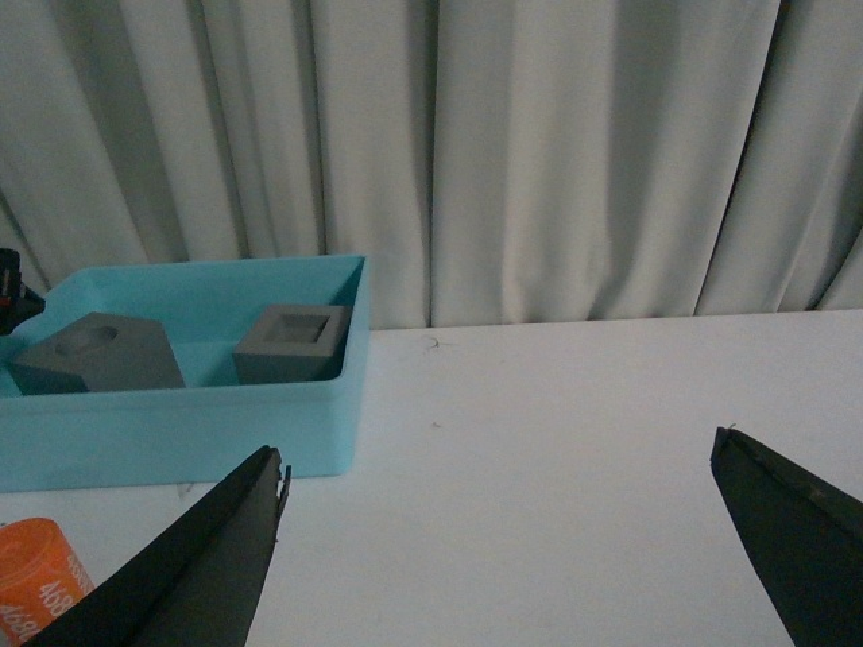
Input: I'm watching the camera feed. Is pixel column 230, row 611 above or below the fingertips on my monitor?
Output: Below
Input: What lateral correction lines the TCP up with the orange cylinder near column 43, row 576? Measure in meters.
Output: Left 0.22 m
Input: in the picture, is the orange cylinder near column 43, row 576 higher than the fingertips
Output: Nope
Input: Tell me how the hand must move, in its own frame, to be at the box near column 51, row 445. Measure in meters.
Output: Left 0.30 m / down 0.21 m / forward 0.23 m
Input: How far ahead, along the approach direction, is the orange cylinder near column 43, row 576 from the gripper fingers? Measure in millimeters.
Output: 106 mm
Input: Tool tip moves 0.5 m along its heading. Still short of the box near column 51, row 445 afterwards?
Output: Nope
